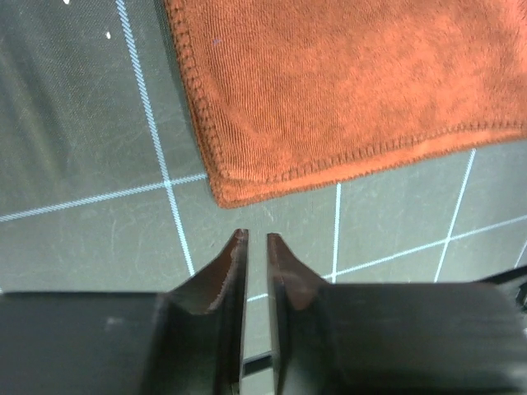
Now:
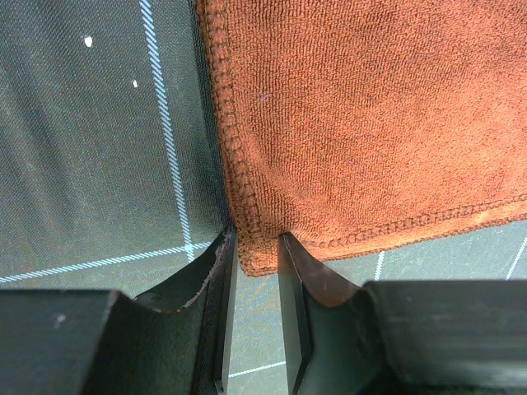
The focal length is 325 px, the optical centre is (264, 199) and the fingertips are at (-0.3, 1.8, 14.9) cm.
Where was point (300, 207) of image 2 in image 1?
[255, 139]
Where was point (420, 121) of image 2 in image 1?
[353, 59]
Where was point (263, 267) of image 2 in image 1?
[234, 199]
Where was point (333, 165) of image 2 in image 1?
[283, 102]
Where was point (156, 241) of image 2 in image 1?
[138, 178]
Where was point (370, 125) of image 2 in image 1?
[309, 64]
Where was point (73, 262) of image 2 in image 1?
[69, 200]
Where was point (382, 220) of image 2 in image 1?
[333, 151]
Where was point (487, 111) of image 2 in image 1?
[411, 49]
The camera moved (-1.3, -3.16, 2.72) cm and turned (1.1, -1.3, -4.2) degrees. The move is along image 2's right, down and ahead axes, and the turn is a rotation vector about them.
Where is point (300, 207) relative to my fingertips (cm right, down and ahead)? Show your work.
In image 1: (255, 139)
Lens distortion: small
Without the rotation = (255, 139) rotated by (-1.1, 1.3, 4.2) degrees = (267, 145)
Parallax in y = 145 - 207 = -62 px
Pixels from centre = 145 - 199 = -54 px
Depth = (focal length * move down - pixels from centre * move ahead) / parallax = (325 * (-3.16) - (-54) * 2.72) / (-62) = (-1027 - (-146.88)) / (-62) = -880.12 / (-62) = 14.2 cm
Right of the camera = (x - centre x) * depth / focal length = (300 - 264) * 14.2 / 325 = 1.6 cm
Down from the camera = (y - centre y) * depth / focal length = (207 - 199) * 14.2 / 325 = 0.3 cm
From the fingertips = (right, down, depth) - fingertips = (1.6, 0.3, 14.2) - (-0.3, 1.8, 14.9) = (1.9, -1.5, -0.7) cm
Between the fingers? maybe
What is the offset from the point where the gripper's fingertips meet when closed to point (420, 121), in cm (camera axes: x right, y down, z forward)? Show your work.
In image 1: (353, 59)
Lens distortion: small
Without the rotation = (353, 59) rotated by (-1.1, 1.3, 4.2) degrees = (370, 73)
Parallax in x = 370 - 420 = -50 px
Pixels from centre = 370 - 264 = 106 px
Depth = (focal length * move right - pixels from centre * move ahead) / parallax = (325 * (-1.3) - 106 * 2.72) / (-50) = (-422.5 - 288.32) / (-50) = -710.82 / (-50) = 14.2 cm
Right of the camera = (x - centre x) * depth / focal length = (420 - 264) * 14.2 / 325 = 6.8 cm
Down from the camera = (y - centre y) * depth / focal length = (121 - 199) * 14.2 / 325 = -3.4 cm
From the fingertips = (right, down, depth) - fingertips = (6.8, -3.4, 14.2) - (-0.3, 1.8, 14.9) = (7.1, -5.2, -0.7) cm
Between the fingers? no
